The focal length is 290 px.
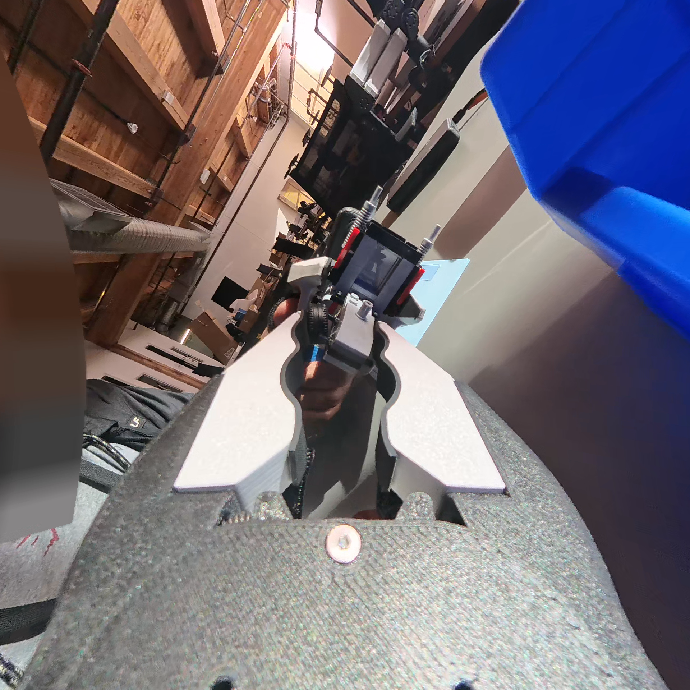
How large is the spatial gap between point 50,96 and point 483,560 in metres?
4.461

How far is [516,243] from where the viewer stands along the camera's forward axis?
19.5 centimetres

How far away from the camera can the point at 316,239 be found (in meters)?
3.771

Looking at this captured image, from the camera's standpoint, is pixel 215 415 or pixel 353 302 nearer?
pixel 215 415

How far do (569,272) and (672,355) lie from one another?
0.213ft

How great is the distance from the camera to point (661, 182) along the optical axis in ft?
0.367

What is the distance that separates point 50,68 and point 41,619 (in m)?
4.263

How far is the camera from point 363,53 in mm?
981

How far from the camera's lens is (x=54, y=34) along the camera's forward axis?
246.0 centimetres

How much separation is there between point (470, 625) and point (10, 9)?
13.370 ft

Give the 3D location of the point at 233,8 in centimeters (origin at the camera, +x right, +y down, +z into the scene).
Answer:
(-161.4, -486.8, 418.7)

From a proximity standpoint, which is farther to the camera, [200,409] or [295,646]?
[200,409]

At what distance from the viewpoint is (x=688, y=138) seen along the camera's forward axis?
10.3 centimetres

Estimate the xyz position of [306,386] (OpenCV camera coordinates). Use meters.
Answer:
(-0.030, 0.033, 0.230)

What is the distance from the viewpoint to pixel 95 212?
2743 millimetres

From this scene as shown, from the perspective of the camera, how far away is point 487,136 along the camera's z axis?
31.6 centimetres

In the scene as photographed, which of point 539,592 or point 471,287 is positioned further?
point 471,287
